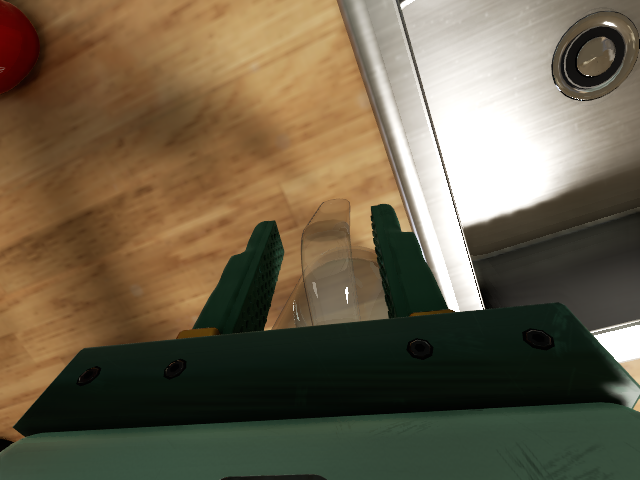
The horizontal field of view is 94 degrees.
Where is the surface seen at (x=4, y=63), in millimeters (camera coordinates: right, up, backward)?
(-234, 131, -223)

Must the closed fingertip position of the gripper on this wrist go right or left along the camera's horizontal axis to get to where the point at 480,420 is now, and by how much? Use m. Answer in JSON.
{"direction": "right", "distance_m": 0.021}

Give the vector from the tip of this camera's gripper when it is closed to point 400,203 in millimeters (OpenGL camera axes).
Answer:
(64, 25, -97)

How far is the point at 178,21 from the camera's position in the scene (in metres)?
0.225

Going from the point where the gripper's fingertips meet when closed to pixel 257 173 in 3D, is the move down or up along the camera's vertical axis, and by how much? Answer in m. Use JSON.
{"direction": "up", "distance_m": 0.051}

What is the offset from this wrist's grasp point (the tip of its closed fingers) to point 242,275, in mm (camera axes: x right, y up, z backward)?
(-32, -18, 41)

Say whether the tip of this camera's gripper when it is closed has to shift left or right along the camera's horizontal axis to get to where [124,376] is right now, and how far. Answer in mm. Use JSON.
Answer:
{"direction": "left", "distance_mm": 45}

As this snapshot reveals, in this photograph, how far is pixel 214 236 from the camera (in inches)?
10.81

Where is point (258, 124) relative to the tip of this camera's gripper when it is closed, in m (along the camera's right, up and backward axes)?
(-0.052, 0.088, -0.089)

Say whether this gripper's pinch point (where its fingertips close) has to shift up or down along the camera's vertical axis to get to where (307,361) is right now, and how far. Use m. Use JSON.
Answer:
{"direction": "down", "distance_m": 0.029}

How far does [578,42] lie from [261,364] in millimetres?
488

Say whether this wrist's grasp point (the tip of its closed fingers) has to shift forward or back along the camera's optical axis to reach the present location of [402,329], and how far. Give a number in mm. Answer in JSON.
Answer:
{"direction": "back", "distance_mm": 91}

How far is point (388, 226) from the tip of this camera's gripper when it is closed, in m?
0.039

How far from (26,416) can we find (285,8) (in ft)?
0.845

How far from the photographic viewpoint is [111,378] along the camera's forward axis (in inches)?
2.54

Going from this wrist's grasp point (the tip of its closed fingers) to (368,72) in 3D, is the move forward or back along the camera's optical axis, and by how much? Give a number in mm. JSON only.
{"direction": "forward", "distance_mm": 67}

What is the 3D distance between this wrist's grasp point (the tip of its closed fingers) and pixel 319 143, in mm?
115

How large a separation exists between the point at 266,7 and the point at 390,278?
0.741ft

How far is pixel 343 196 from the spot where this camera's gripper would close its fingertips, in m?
0.106

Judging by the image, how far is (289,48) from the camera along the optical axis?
0.733 feet
